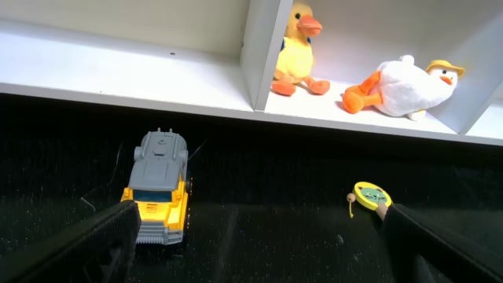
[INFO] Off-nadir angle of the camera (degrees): 56
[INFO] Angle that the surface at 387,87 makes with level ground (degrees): 80
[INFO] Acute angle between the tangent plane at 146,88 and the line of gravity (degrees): 88
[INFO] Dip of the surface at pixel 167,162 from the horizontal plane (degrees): 3
